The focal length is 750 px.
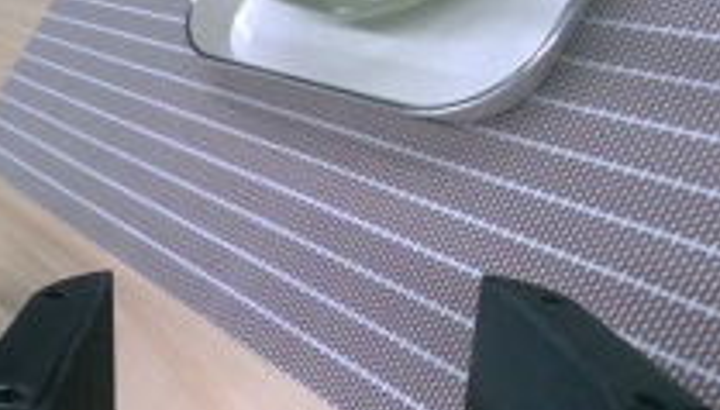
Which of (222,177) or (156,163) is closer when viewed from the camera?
(222,177)

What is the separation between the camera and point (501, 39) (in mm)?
232

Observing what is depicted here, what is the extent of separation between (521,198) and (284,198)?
0.260 ft

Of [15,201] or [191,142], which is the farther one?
[15,201]

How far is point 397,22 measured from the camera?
255 mm

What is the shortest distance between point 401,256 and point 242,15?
0.412 ft

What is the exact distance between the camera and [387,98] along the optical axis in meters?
0.24

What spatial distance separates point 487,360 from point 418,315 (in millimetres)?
106

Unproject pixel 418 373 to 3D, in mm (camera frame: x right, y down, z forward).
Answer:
(15, 45, 201)

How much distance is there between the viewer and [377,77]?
0.25m

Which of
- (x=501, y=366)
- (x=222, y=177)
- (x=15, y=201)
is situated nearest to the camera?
(x=501, y=366)

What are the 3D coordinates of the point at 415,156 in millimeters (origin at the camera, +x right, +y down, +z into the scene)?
(15, -14, 232)

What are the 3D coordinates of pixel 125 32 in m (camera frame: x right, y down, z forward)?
(-0.109, -0.081, 0.345)

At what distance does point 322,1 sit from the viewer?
0.23 metres

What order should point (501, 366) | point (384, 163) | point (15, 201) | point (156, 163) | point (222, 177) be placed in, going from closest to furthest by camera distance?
point (501, 366) → point (384, 163) → point (222, 177) → point (156, 163) → point (15, 201)

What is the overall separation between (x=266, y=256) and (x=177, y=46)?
124mm

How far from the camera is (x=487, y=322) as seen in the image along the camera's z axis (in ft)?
0.34

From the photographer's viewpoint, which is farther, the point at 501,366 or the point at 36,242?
the point at 36,242

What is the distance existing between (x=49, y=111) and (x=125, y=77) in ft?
0.17

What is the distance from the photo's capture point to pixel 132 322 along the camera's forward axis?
10.35 inches

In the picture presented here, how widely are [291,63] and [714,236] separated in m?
0.15

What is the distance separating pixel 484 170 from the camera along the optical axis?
0.717 feet

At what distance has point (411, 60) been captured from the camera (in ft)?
0.80
